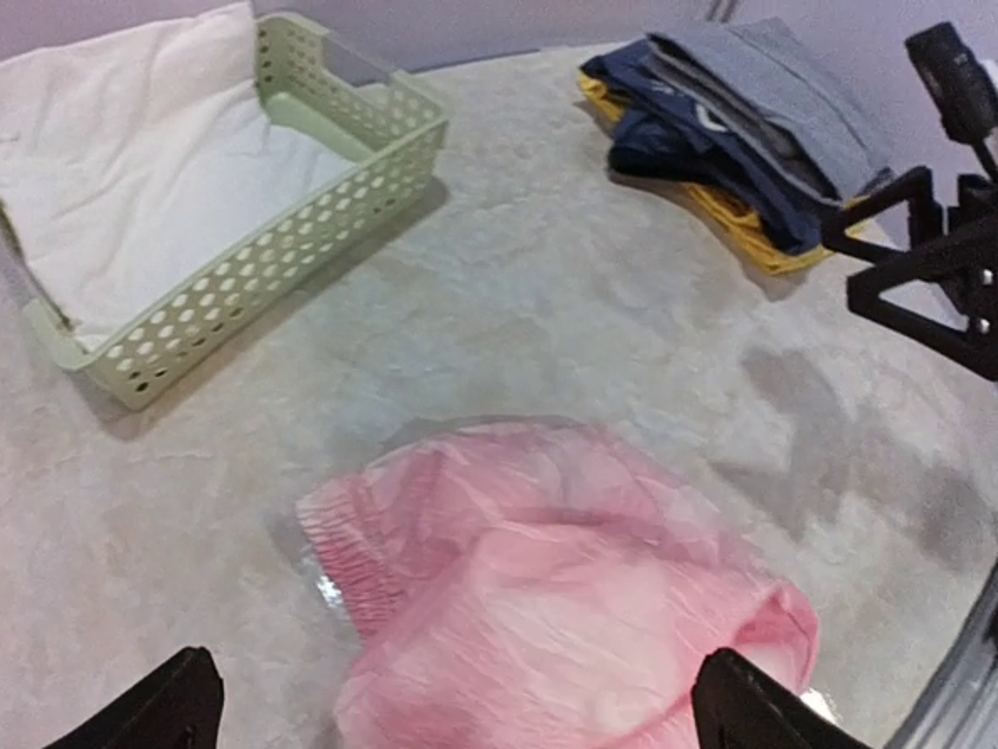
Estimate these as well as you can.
the pink garment near 539,584 sideways distance from gripper (cm; positive means right): 2.9
lateral correction for the lattice basket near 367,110: left
finger alignment to the larger white garment near 132,152 (cm; positive means right and up): [-24.2, 10.2]
the lattice basket forward separation from fingertips along the gripper's pointing direction (cm): 39.5
the larger white garment near 132,152 offset from fingertips along pointing direction (cm): 33.4
